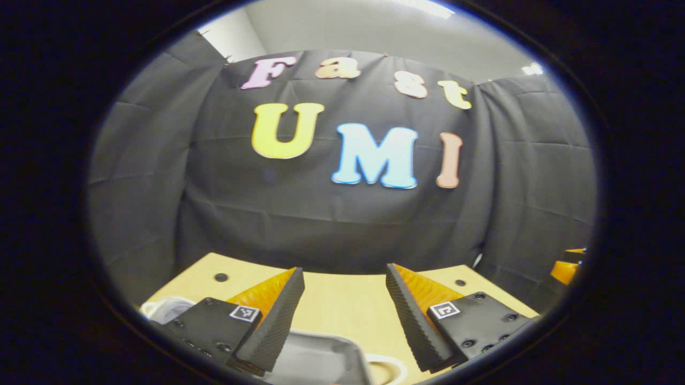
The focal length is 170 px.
Input: What's the range from the camera to the black cloth wall at pixel (342, 213)? Write numbers in words.
Output: eighty-four centimetres
Input: Please compute the straight-line distance between the table at pixel (342, 299) and the black cloth wall at pixel (342, 213). Write numbers in words.
Output: forty-seven centimetres
Input: Depth estimate for the table at pixel (342, 299), please. Write numbers in words.
Output: forty-six centimetres
Input: Find the distance between the spot at (292, 124) and the camera. Write numbers in words.
Output: eighty centimetres
Input: Is the separation between the spot at (246, 99) and the camera under 200 centimetres?
Output: yes
Input: What is the depth value of the spot at (414, 230)? Write numbers in words.
Output: eighty-seven centimetres
Input: Please report the distance between the lens and the spot at (417, 105). Write numbers in words.
Output: eighty centimetres
Input: What distance is there between the spot at (417, 105) and the spot at (411, 122)? Write numbers in words.
Output: fifteen centimetres
